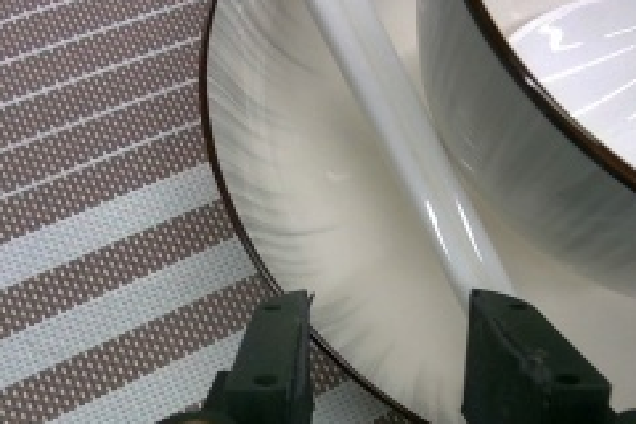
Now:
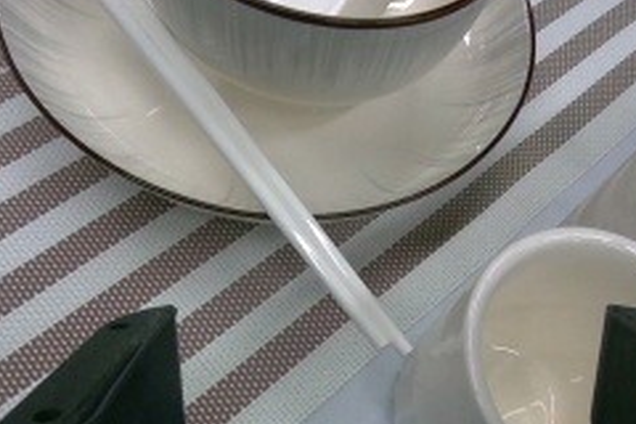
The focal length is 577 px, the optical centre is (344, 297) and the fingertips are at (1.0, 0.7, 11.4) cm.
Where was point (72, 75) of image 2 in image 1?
[280, 161]
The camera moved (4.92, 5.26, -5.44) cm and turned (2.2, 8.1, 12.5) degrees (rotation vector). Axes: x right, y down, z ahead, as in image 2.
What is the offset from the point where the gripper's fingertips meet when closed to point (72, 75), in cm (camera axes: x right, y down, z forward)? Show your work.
In image 1: (280, 161)
Lens distortion: small
With the camera's turn undone = (280, 161) rotated by (-2.2, -8.1, -12.5) degrees = (171, 207)
Parallax in y = 207 - 75 = 132 px
Pixels from centre = 207 - 297 = -90 px
Depth = (focal length * move down - pixels from centre * move ahead) / parallax = (577 * 5.26 - (-90) * (-5.44)) / 132 = (3035.02 - 489.6) / 132 = 2545.42 / 132 = 19.3 cm
Right of the camera = (x - centre x) * depth / focal length = (72 - 344) * 19.3 / 577 = -9.1 cm
Down from the camera = (y - centre y) * depth / focal length = (75 - 297) * 19.3 / 577 = -7.4 cm
Offset = (right, down, depth) - fingertips = (-9.1, -7.4, 19.3) - (1.0, 0.7, 11.4) = (-10.1, -8.1, 7.9) cm
Between the fingers? no
